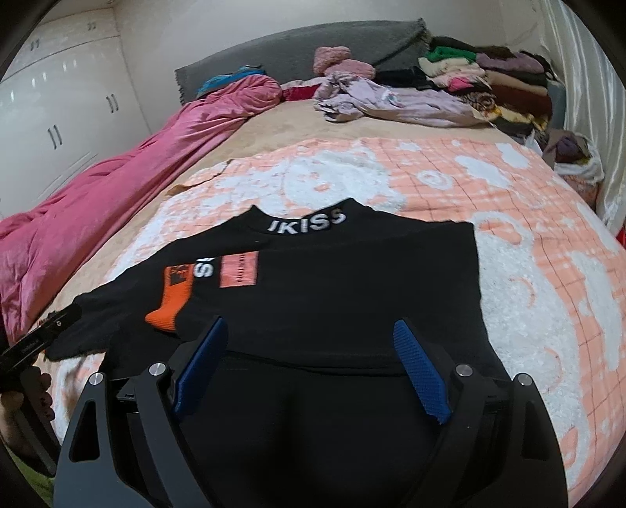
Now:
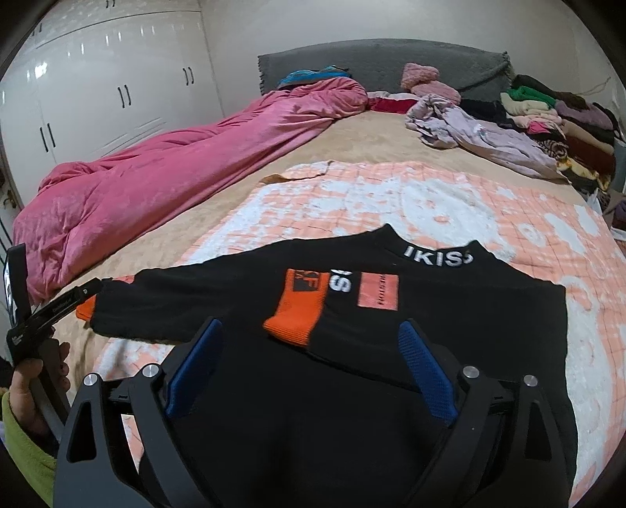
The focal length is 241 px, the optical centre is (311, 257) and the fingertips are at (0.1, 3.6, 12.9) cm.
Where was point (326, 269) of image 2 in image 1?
[196, 260]
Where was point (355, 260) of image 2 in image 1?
[222, 246]
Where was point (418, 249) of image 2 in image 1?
[282, 222]
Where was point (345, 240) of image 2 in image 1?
[215, 230]
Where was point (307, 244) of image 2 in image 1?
[186, 242]
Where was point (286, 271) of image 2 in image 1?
[165, 269]
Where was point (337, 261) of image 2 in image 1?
[207, 250]
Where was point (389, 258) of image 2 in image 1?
[252, 237]
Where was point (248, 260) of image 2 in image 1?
[144, 268]
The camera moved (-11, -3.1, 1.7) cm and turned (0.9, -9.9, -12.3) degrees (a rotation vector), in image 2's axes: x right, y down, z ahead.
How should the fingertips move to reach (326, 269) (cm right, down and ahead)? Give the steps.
Match in image 1: (196, 260)
Lens distortion: too large to triangulate
Estimated depth ≈ 28.1 cm
Right of the camera = (x - centre x) · depth / focal length = (326 - 311) · 28.1 / 241 = 1.7 cm
Down from the camera = (y - centre y) · depth / focal length = (269 - 257) · 28.1 / 241 = 1.4 cm
Offset = (right, down, depth) - fingertips = (1.7, 1.4, 28.1) - (0.1, 3.6, 12.9) = (1.6, -2.2, 15.2) cm
Between the fingers? no
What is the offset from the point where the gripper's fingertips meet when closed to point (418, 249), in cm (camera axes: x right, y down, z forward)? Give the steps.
Match in image 1: (282, 222)
Lens distortion: too large to triangulate
Estimated depth ≈ 28.5 cm
Right of the camera ≈ 13.6 cm
Down from the camera ≈ -0.9 cm
Offset = (right, down, depth) - fingertips = (13.6, -0.9, 28.5) - (0.1, 3.6, 12.9) = (13.5, -4.5, 15.6) cm
Between the fingers? no
